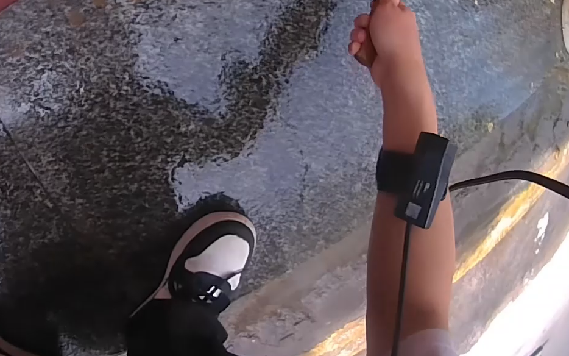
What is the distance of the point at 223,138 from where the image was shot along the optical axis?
444 mm

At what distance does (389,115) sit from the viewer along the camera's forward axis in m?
0.341

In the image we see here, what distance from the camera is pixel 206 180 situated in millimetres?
456

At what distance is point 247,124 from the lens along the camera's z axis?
451mm

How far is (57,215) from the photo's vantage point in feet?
1.257

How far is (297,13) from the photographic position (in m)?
0.419

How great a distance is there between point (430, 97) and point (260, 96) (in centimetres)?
20.3

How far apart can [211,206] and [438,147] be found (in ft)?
0.997

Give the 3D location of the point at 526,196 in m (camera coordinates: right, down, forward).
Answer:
(0.893, 0.069, 1.151)

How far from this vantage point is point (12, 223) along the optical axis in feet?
1.176

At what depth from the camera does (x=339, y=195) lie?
0.561 meters

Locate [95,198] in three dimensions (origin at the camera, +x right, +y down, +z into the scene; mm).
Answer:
(-220, 25, 397)

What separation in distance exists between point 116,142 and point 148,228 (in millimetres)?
121

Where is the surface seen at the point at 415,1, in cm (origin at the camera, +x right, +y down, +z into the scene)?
(20.7, -25.3, 48.8)

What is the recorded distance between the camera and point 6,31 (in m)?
0.280
